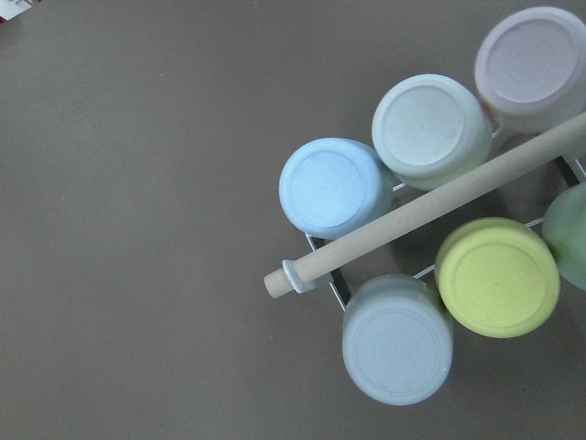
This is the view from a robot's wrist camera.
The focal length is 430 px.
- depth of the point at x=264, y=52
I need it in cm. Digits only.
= 43.1
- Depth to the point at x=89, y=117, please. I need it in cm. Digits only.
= 46.7
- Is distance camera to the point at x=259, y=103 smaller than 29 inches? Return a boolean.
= True
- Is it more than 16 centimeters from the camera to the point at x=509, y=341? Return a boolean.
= True
